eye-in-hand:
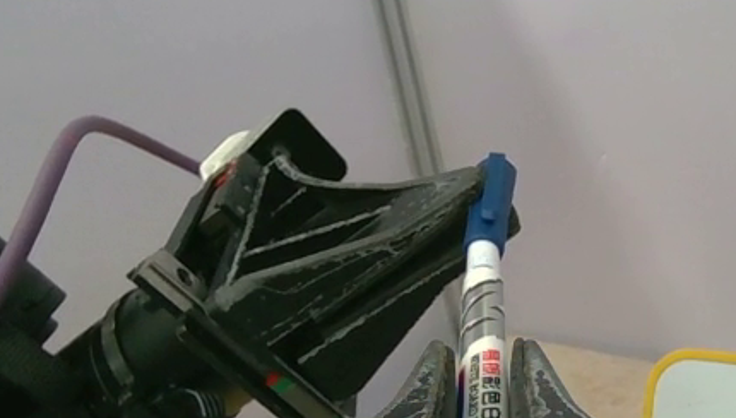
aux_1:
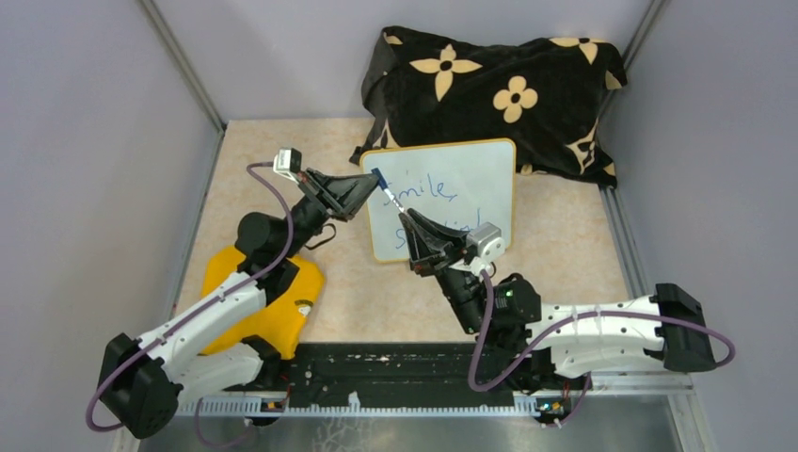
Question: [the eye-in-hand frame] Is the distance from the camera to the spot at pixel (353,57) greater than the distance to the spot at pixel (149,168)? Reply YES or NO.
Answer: YES

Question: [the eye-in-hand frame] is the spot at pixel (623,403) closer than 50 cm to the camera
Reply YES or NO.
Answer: NO

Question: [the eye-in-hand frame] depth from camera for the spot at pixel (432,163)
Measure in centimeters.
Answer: 99.1 cm

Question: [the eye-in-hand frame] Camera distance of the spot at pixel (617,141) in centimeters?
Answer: 79.6 cm

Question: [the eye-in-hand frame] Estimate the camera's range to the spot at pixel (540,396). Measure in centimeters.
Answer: 10.3 cm

